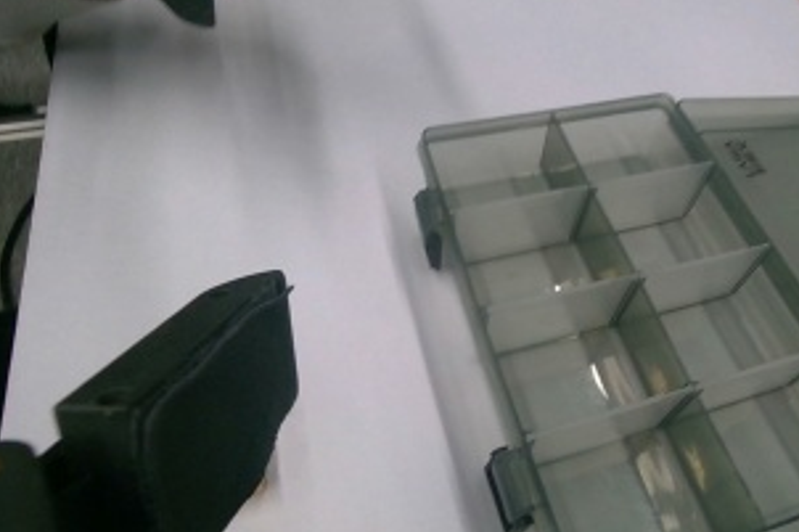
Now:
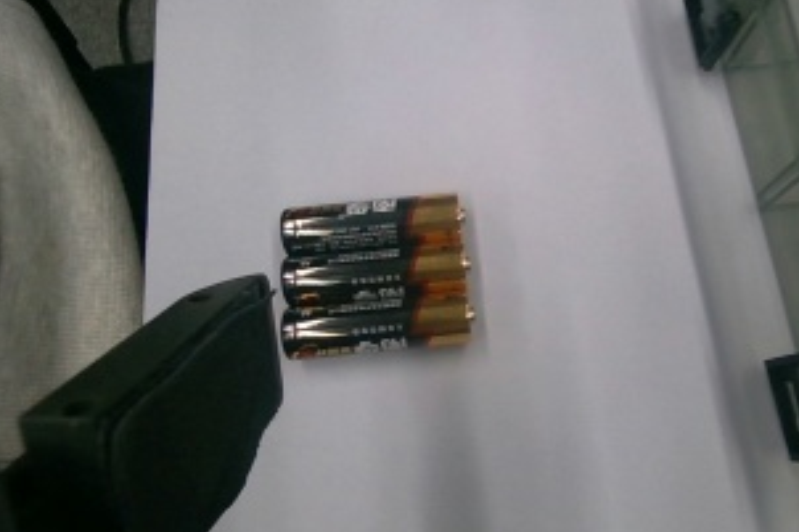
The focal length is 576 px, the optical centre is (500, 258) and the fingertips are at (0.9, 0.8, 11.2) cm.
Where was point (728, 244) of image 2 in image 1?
[461, 388]
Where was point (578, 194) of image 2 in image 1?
[351, 368]
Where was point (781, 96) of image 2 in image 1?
[463, 285]
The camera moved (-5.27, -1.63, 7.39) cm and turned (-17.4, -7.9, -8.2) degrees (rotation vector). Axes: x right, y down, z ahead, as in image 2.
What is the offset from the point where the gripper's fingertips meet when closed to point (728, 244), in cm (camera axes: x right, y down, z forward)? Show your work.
In image 1: (461, 388)
Lens distortion: small
Corrected for the turn = (461, 388) rotated by (17.4, 7.9, 8.2) degrees = (536, 210)
Parallax in x = 536 − 728 = -192 px
Pixels from centre = 536 − 500 = 36 px
Depth = (focal length × move right − pixels from centre × move ahead) ÷ parallax = (576 × (-5.27) − 36 × 7.39) ÷ (-192) = (-3035.52 − 266.04) ÷ (-192) = -3301.56 ÷ (-192) = 17.2 cm
Right of the camera = (x − centre x) × depth ÷ focal length = (728 − 500) × 17.2 ÷ 576 = 6.8 cm
Down from the camera = (y − centre y) × depth ÷ focal length = (244 − 258) × 17.2 ÷ 576 = -0.4 cm
Offset = (right, down, depth) − fingertips = (6.8, -0.4, 17.2) − (0.9, 0.8, 11.2) = (5.9, -1.2, 6.0) cm
Is that point where the fingertips would close? no
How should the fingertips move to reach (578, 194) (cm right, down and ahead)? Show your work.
In image 1: (351, 368)
Lens distortion: small
Corrected for the turn = (351, 368) rotated by (17.4, 7.9, 8.2) degrees = (433, 175)
Parallax in x = 433 − 578 = -145 px
Pixels from centre = 433 − 500 = -67 px
Depth = (focal length × move right − pixels from centre × move ahead) ÷ parallax = (576 × (-5.27) − (-67) × 7.39) ÷ (-145) = (-3035.52 − (-495.13)) ÷ (-145) = -2540.39 ÷ (-145) = 17.5 cm
Right of the camera = (x − centre x) × depth ÷ focal length = (578 − 500) × 17.5 ÷ 576 = 2.4 cm
Down from the camera = (y − centre y) × depth ÷ focal length = (194 − 258) × 17.5 ÷ 576 = -1.9 cm
Offset = (right, down, depth) − fingertips = (2.4, -1.9, 17.5) − (0.9, 0.8, 11.2) = (1.5, -2.7, 6.3) cm
Is that point where the fingertips would close? no
